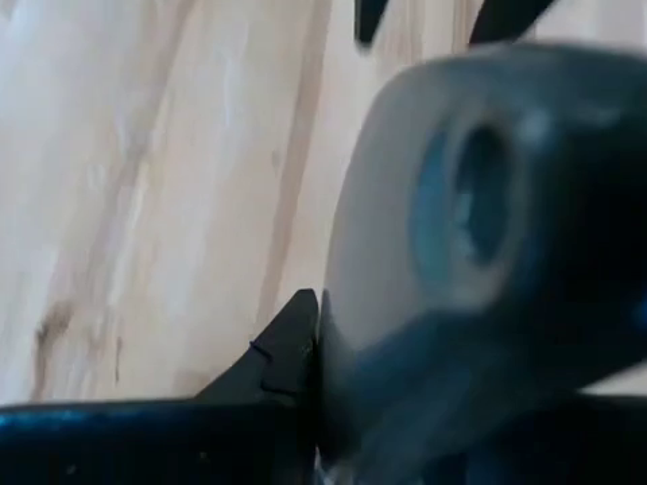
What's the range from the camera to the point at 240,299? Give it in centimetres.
27.3
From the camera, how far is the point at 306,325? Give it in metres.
0.090
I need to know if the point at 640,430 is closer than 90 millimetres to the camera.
Yes
